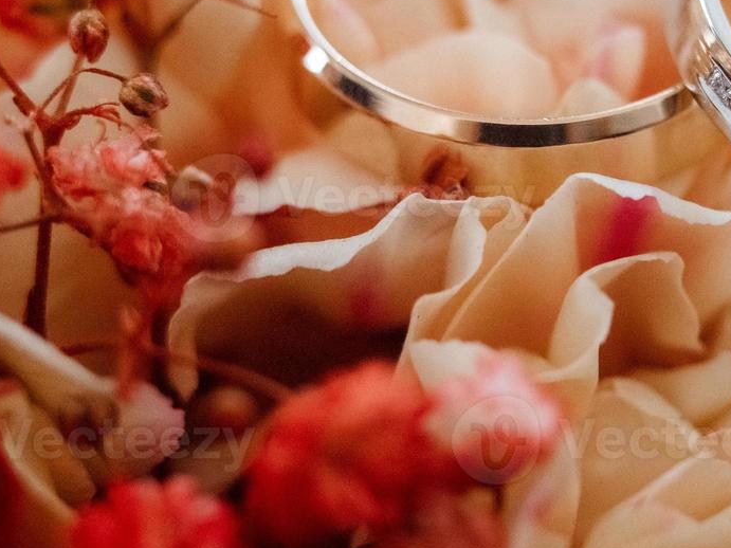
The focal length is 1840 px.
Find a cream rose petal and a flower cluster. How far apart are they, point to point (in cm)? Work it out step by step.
Cream rose petal: at (339, 287), depth ≈ 8.5 cm
Flower cluster: at (404, 471), depth ≈ 7.3 cm
Offset in the image plane ≈ 0.8 cm
Depth offset = 8.5 - 7.3 = 1.2 cm
Straight-line distance = sqrt(offset in the image plane^2 + depth offset^2) = sqrt(0.8^2 + 1.2^2) = 1.4 cm
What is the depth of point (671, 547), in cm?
7.9
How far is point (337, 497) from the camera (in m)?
0.072
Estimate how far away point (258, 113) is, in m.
0.098
